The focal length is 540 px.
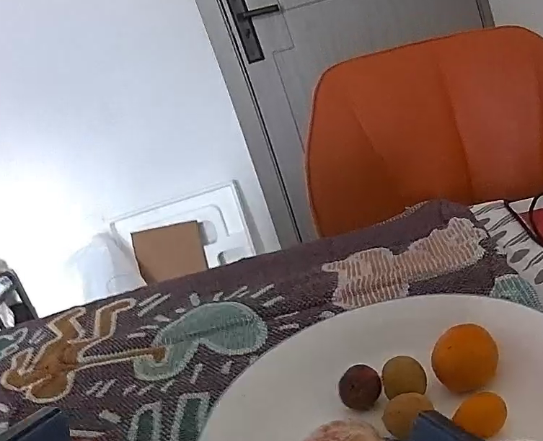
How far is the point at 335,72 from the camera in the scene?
77.3cm

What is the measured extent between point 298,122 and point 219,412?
1.484m

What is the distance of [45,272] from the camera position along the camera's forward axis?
74.81 inches

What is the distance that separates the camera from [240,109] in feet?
5.545

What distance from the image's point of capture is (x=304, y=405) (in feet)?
0.969

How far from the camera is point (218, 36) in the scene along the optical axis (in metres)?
1.617

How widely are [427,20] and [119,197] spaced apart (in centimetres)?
118.0

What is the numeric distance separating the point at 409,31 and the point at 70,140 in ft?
3.858

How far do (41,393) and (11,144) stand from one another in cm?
157.9

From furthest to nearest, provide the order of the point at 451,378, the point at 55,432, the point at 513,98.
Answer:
1. the point at 513,98
2. the point at 451,378
3. the point at 55,432

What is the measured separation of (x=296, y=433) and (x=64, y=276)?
5.895 feet

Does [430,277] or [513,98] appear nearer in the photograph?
[430,277]

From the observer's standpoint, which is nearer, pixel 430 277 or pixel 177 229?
pixel 430 277

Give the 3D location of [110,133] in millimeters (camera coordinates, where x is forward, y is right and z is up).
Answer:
(1733, -532, 300)

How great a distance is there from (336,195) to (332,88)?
0.164m

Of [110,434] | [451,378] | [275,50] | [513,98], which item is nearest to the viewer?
[451,378]

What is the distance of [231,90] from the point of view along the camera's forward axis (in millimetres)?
1672

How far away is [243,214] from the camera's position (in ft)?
5.822

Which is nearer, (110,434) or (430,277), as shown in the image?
(110,434)

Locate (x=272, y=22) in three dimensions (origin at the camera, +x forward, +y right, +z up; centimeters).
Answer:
(160.4, 1.1, 62.1)

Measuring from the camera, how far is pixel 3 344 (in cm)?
56.0

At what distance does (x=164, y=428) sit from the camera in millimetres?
332

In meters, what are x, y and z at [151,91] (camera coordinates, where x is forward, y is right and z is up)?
(1.685, -0.384, 0.424)
